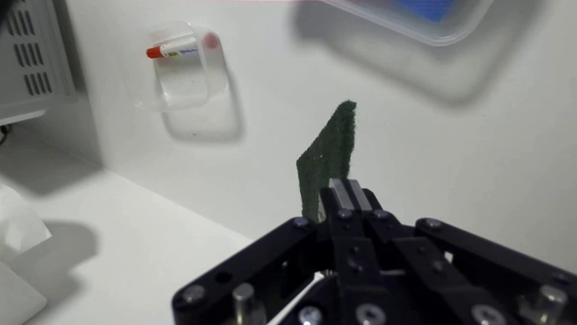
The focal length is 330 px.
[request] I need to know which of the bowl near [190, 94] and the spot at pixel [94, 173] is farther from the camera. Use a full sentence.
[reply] Of the bowl near [190, 94] and the spot at pixel [94, 173], the camera is farther from the spot at pixel [94, 173].
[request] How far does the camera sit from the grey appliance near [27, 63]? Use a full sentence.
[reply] In camera coordinates, the grey appliance near [27, 63] has a depth of 0.556 m.
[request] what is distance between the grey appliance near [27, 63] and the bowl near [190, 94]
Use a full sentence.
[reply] The grey appliance near [27, 63] and the bowl near [190, 94] are 0.300 m apart.
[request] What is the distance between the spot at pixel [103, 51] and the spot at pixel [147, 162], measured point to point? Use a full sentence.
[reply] The distance of the spot at pixel [103, 51] from the spot at pixel [147, 162] is about 0.208 m.
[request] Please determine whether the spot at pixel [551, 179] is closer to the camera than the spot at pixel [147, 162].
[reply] Yes.
